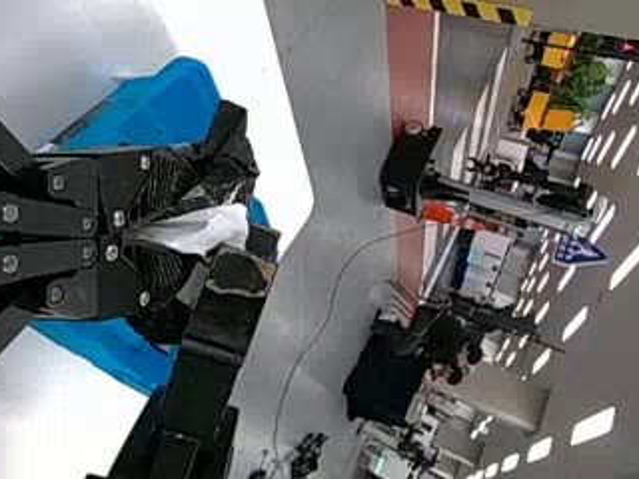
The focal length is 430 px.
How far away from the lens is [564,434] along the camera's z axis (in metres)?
5.174

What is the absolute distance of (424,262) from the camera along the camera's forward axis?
6384 mm

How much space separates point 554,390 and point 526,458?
40.81 inches

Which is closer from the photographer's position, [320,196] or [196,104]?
[196,104]

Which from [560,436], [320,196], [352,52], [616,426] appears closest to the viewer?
[352,52]

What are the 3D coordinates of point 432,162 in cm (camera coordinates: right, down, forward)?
(87.6, -59.8, 332.4)

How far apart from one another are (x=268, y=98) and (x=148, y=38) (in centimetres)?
20.6

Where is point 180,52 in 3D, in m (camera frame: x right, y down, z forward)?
(-0.139, -0.188, 0.436)

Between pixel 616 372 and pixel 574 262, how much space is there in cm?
141.9

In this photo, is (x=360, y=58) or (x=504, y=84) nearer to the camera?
(x=360, y=58)

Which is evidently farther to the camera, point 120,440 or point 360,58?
point 360,58

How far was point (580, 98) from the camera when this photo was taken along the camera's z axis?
29.841 feet

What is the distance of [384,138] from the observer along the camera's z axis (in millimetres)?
3215

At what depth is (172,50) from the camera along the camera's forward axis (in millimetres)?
428

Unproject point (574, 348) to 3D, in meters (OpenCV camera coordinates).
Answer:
(3.646, 1.562, 6.034)

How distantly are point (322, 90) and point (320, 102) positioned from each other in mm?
61

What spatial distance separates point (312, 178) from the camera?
7.993ft

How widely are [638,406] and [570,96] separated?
7.432m

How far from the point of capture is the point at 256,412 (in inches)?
114.10

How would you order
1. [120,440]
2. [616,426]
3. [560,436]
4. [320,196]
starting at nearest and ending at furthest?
1. [120,440]
2. [320,196]
3. [616,426]
4. [560,436]

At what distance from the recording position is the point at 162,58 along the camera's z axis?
420 millimetres

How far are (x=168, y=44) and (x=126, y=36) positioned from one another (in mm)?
47

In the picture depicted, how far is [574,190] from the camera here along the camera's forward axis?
9.812 ft
